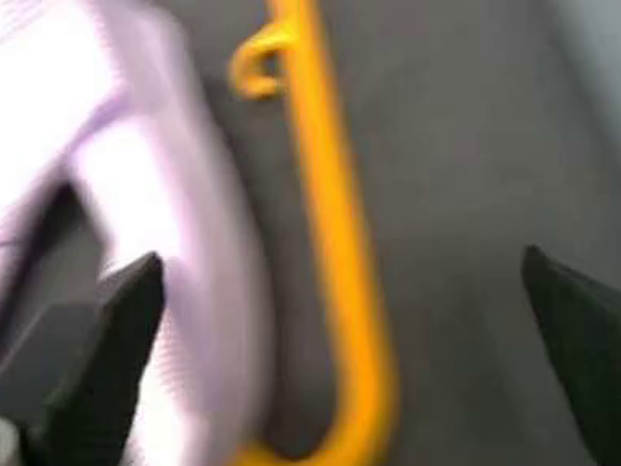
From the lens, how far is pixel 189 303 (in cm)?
15.7

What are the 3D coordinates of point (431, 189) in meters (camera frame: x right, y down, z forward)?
(0.042, -0.011, 0.184)

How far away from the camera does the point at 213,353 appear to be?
0.155m

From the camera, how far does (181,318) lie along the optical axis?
6.12 inches

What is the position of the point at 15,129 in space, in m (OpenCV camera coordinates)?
(-0.105, -0.027, 0.184)

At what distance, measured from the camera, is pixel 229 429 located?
0.526 ft

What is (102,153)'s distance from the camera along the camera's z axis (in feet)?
0.589

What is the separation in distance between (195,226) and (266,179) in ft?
0.126

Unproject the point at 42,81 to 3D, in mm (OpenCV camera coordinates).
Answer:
(-95, -40, 184)

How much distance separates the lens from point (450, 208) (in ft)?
0.594

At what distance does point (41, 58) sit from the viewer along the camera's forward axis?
7.27 inches

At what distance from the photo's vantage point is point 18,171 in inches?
7.17

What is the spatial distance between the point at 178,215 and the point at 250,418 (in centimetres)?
5.4

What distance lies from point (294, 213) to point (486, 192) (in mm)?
67

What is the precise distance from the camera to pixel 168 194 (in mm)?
168
